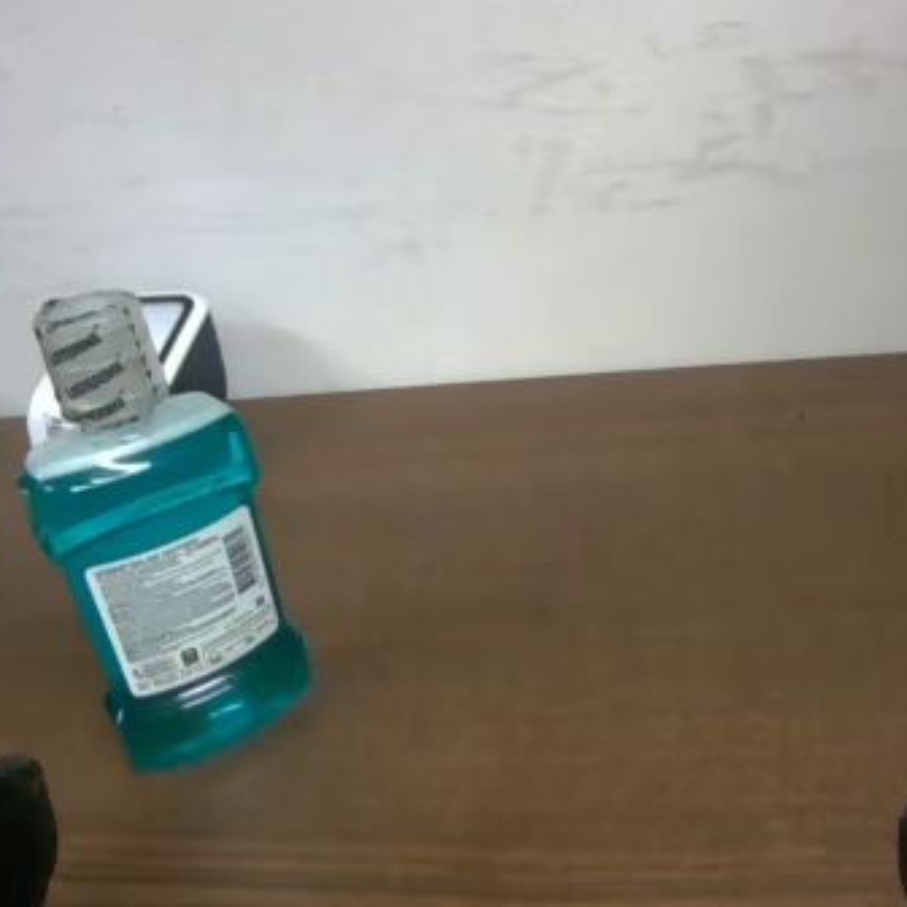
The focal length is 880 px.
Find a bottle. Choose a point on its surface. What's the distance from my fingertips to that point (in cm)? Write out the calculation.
Where the fingertips would meet: pixel (470, 805), depth ≈ 9.5 cm
Bottle: pixel (141, 481), depth ≈ 27.9 cm
Forward = object depth - fingertip depth = 27.9 - 9.5 = 18.4 cm
Right of the fingertips ≈ -10.6 cm
Down from the fingertips ≈ -3.5 cm
Distance = √(forward² + right² + down²) = √(18.4² + (-10.6)² + (-3.5)²) = 21.5 cm
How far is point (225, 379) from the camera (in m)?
0.644
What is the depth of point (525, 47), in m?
0.524
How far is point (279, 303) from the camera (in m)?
0.614
